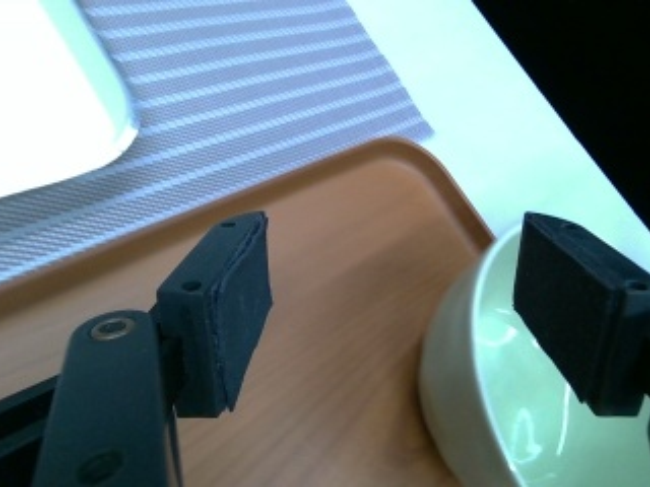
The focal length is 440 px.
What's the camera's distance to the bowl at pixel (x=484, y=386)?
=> 12.5cm
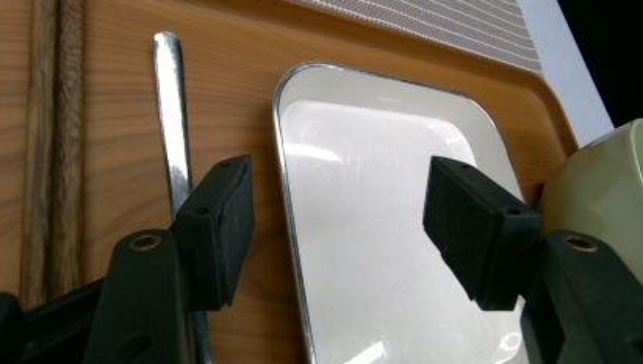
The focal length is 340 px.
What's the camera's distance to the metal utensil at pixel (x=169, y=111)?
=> 12.3cm
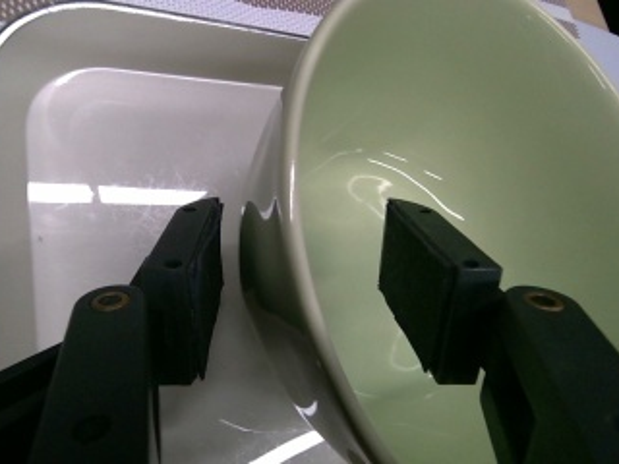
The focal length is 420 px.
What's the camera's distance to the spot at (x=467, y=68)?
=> 11.0cm
